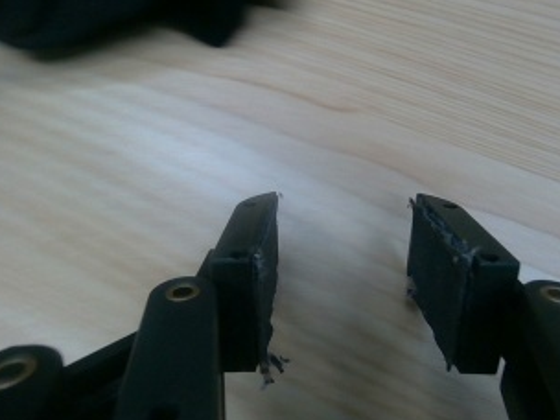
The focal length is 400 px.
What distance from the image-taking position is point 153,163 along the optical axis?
128mm

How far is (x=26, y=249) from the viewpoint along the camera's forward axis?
11.9 centimetres

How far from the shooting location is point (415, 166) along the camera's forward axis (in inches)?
4.84

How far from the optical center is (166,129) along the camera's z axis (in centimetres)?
13.3

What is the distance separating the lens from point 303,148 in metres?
0.128

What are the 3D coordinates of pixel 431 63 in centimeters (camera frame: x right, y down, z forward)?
(5.4, -5.2, 13.9)

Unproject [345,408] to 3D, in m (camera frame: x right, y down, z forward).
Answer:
(0.016, 0.048, 0.097)

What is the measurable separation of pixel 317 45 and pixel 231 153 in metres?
0.054

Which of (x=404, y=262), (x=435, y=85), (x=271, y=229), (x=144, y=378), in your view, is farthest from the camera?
(x=435, y=85)

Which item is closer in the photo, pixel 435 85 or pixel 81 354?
pixel 81 354

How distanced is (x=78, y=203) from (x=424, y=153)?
0.108 meters

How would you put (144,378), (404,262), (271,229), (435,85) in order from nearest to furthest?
(144,378) < (271,229) < (404,262) < (435,85)

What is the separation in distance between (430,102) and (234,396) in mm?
109

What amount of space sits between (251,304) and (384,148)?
0.250 feet

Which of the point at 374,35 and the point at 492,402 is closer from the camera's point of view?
the point at 492,402

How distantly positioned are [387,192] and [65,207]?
0.318ft

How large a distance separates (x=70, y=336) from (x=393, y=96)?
12.1cm

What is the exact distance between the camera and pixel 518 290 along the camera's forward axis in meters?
0.066

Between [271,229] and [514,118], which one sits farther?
[514,118]

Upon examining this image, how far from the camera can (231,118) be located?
0.438 ft

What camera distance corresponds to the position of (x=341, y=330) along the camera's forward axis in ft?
0.342

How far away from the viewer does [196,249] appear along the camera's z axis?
0.116 m

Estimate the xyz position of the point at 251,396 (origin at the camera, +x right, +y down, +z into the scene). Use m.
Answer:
(-0.007, 0.046, 0.099)
